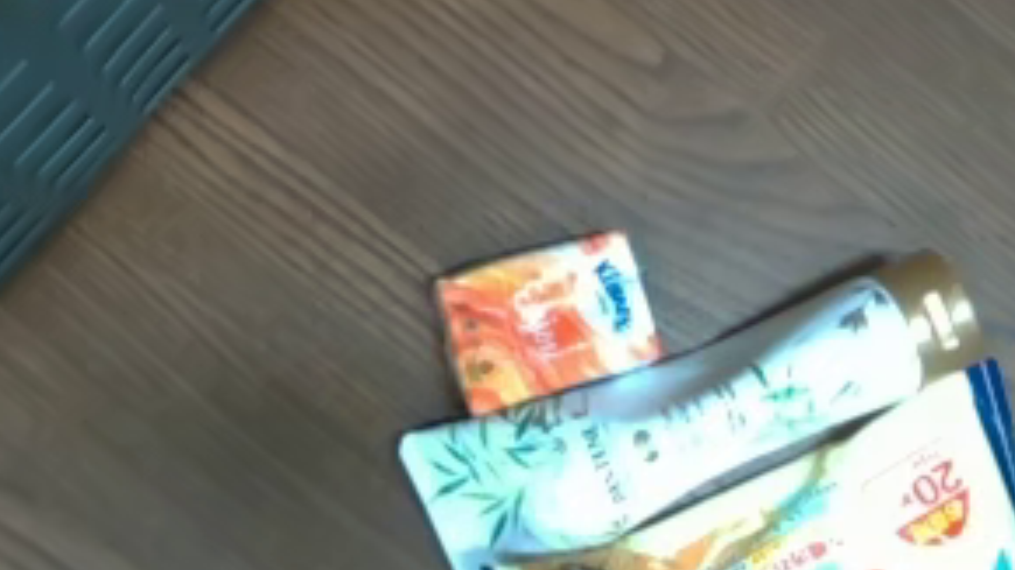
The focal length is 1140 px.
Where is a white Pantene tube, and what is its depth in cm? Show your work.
Pixel: (547, 473)
Edge pixels: (438, 535), (955, 277)
Size in pixels = √((955 - 438)² + (535 - 277)²) = 578 px
Actual size ≈ 21.2 cm
Depth = focal length · actual size / size in pixels = 1140 · 21.2 / 578 = 41.8 cm
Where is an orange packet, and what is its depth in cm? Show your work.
Pixel: (547, 312)
Edge pixels: (449, 349), (640, 291)
Size in pixels = √((640 - 449)² + (349 - 291)²) = 200 px
Actual size ≈ 7.3 cm
Depth = focal length · actual size / size in pixels = 1140 · 7.3 / 200 = 41.6 cm
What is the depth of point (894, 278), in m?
0.414
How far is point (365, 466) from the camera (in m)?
0.437
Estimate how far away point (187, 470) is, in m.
0.432
